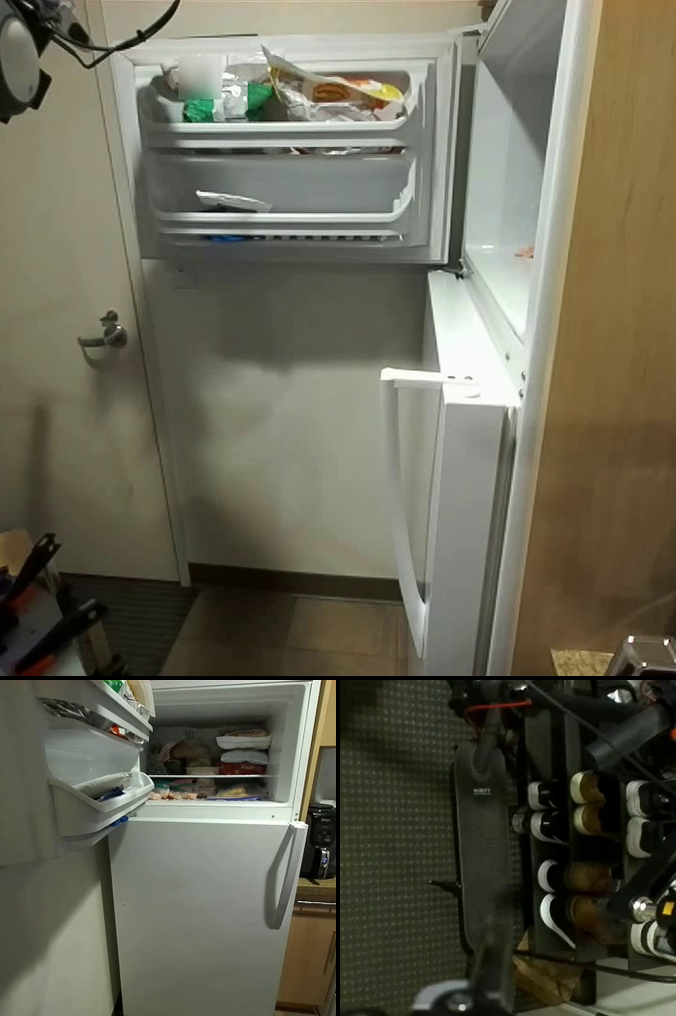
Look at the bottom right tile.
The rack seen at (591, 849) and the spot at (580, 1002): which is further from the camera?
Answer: The farther one is the spot at (580, 1002).
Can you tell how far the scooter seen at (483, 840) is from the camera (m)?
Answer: That's 1.793 m.
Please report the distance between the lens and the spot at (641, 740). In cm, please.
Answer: I'd estimate 74.7 cm.
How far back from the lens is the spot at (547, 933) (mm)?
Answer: I'd say 1779 mm.
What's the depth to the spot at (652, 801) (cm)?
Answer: 141.2 cm, roughly.
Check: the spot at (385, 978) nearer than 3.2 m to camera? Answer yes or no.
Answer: Yes.
